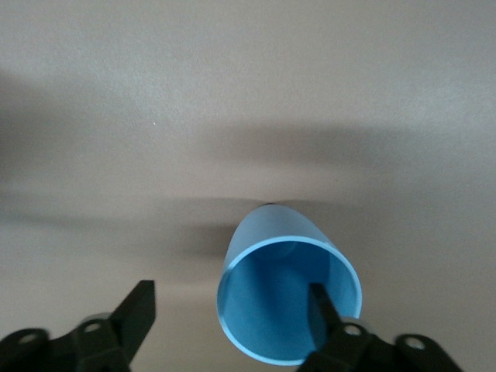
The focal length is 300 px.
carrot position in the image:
no carrot in this image
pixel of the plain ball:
not visible
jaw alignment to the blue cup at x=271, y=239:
2 centimetres right and 4 centimetres up
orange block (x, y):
not found
